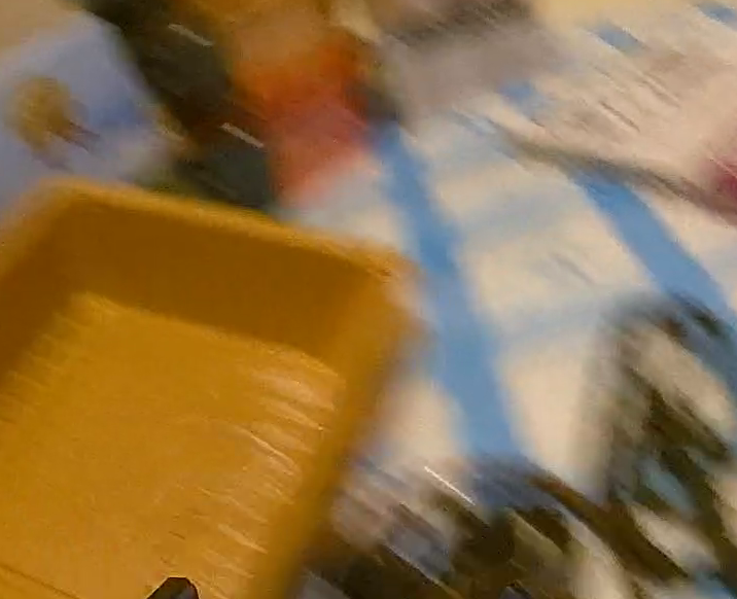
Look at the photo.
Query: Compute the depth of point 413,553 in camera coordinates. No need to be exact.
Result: 11 inches
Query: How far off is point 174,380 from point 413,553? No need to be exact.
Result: 7 inches
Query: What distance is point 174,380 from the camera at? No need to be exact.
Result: 16 inches
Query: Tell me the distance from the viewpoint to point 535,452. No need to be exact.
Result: 12 inches
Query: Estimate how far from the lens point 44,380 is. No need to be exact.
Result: 16 inches
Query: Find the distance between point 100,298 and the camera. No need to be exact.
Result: 17 inches
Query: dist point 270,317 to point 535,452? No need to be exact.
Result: 7 inches
